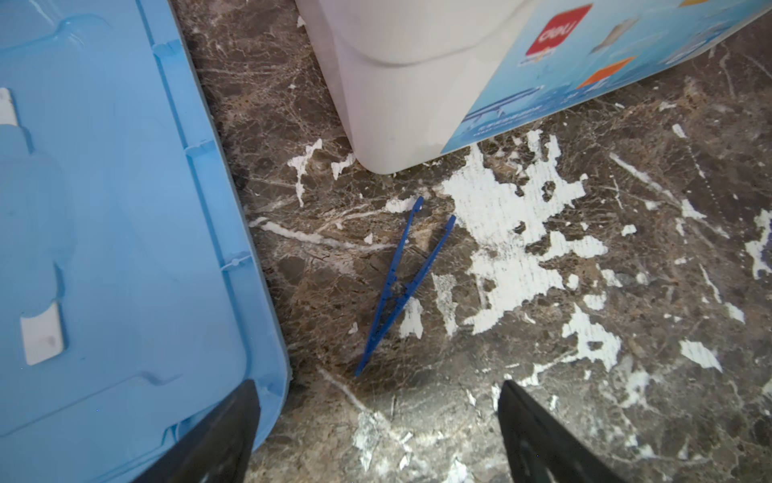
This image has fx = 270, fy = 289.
### Looking at this frame, how far are the fingertips from the blue lid at <127, 250>?
I'd put it at 16.9 cm.

### Where does the blue tweezers at <379, 329> sit laterally compared with the fingertips?
My estimate is 0.4 cm to the right.

### Distance from the jaw tips to the blue tweezers at <379, 329> along the approach axis?
6.3 cm in the pointing direction.

